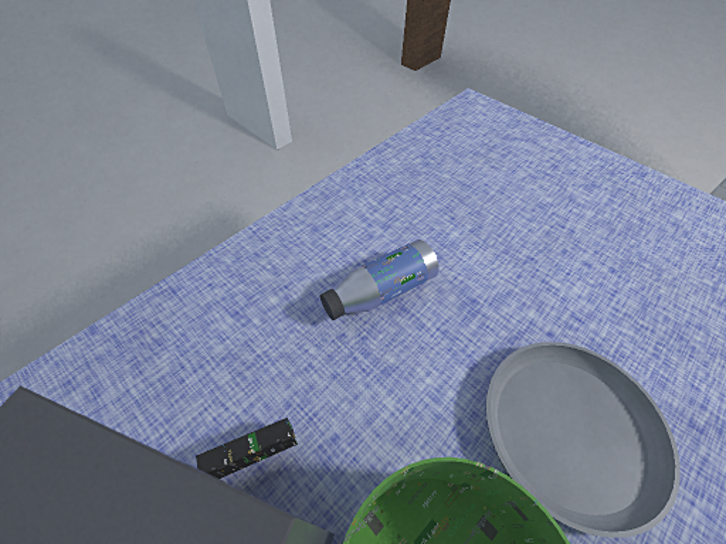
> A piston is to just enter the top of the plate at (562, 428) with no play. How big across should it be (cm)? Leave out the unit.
14.8
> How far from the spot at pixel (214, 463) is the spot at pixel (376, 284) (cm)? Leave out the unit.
20.4
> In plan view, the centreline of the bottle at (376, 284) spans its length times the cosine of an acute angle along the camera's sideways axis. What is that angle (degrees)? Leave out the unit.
31
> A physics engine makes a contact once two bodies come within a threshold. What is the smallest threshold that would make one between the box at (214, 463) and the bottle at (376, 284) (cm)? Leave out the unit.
10.3
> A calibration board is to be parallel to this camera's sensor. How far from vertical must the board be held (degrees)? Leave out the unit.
54
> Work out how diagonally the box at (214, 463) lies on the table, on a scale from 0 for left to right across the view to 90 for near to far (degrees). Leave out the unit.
23
